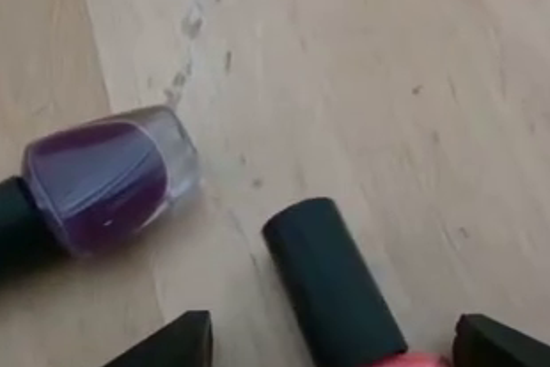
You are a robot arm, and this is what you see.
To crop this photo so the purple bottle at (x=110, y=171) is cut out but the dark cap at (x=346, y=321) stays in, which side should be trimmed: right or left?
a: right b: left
b: left

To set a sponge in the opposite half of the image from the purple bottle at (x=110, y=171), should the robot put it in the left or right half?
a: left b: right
b: right

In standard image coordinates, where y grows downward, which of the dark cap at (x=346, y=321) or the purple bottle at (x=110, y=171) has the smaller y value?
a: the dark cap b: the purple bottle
b: the purple bottle

